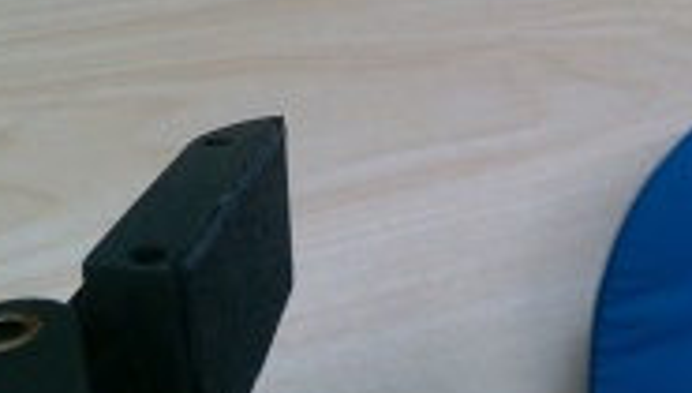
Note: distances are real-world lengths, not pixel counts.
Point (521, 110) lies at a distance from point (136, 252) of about 14 cm.
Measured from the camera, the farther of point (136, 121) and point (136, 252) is point (136, 121).
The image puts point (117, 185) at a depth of 19 cm.
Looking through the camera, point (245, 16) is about 22 cm away.
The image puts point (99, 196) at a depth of 19 cm.
